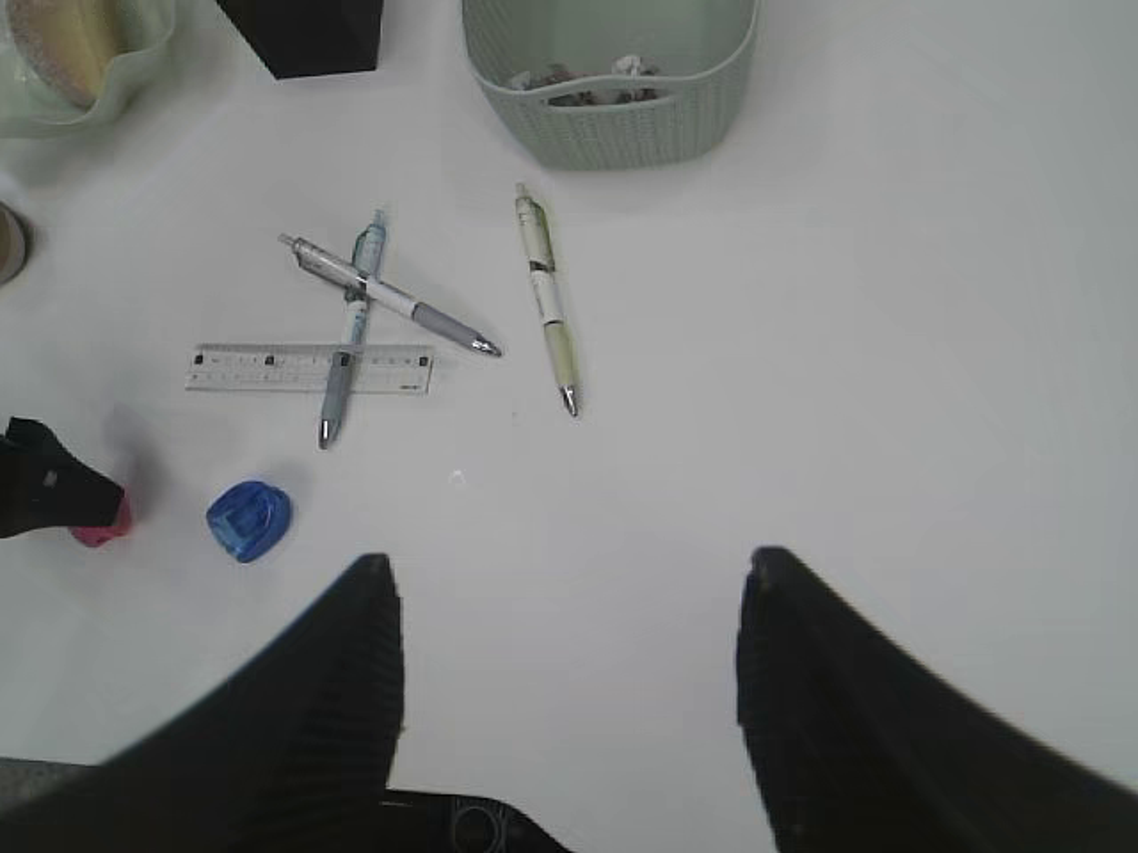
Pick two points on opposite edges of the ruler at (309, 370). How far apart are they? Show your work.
True size ~ 2.8 cm
Opposite edges: (309, 391), (310, 344)
Size in pixels = sqrt((310 - 309)**2 + (391 - 344)**2) = 47 px
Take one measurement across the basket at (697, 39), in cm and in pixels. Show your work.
True size ~ 13.6 cm
Opposite edges: (480, 85), (745, 85)
Size in pixels = 745 - 480 = 265 px
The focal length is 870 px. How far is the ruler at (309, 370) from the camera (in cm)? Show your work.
Depth = focal length * true size / size in pixels = 870 * 2.8 / 47 = 51.8 cm
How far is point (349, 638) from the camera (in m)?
0.095
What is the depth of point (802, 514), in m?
0.439
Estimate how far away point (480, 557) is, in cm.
46.3
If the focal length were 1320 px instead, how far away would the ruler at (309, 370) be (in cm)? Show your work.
Depth = focal length * true size / size in pixels = 1320 * 2.8 / 47 = 78.6 cm
